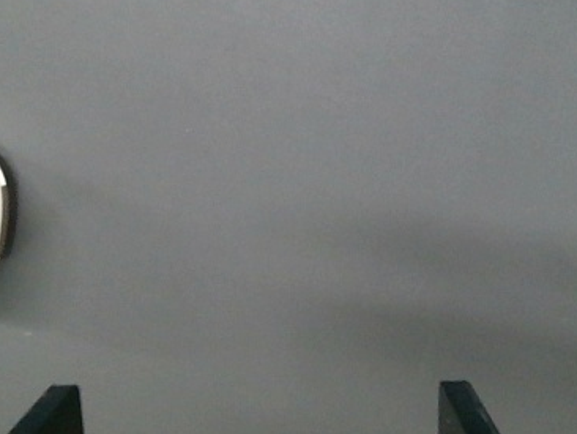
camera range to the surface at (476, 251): 0.53 metres
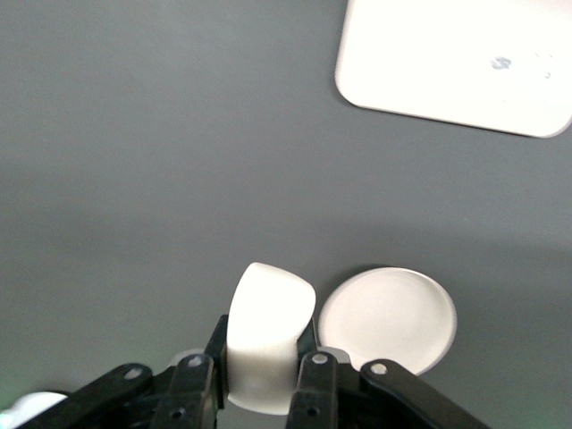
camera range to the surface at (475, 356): 0.56 metres
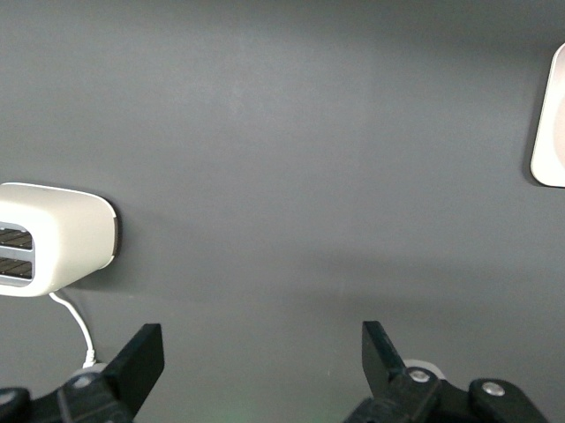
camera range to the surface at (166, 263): 0.61 metres
